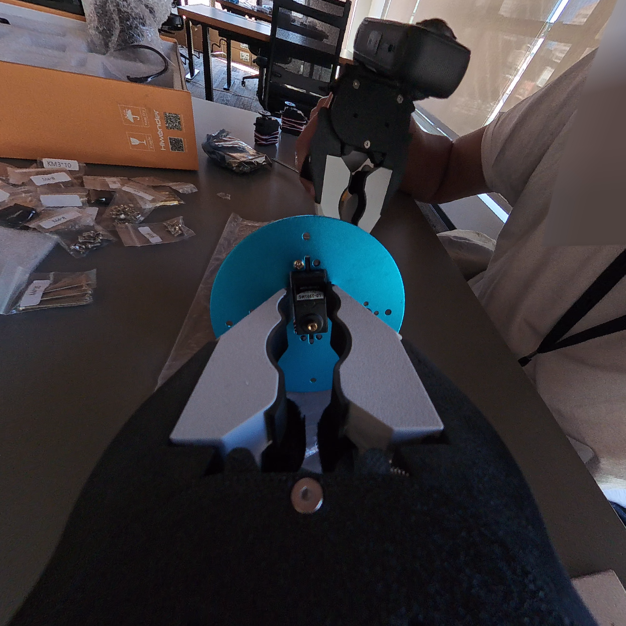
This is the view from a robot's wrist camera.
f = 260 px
Along the camera's viewing axis, the spot at pixel 252,416 is 0.068 m out.
Judging by eye, the spot at pixel 219,455 is 0.062 m from the camera.
Judging by eye, the spot at pixel 55,147 is 0.292 m from the camera.
The camera is separated from the spot at pixel 375,249 by 0.147 m.
Of the spot at pixel 465,204 and the spot at pixel 539,258, the one with the larger depth is the spot at pixel 465,204.
The picture puts the spot at pixel 40,202 at a depth of 0.243 m.
A string stretched from the spot at pixel 539,258 to the spot at pixel 219,455 would measure 0.434 m.
The spot at pixel 252,416 and the spot at pixel 465,204 sit about 2.456 m from each other.
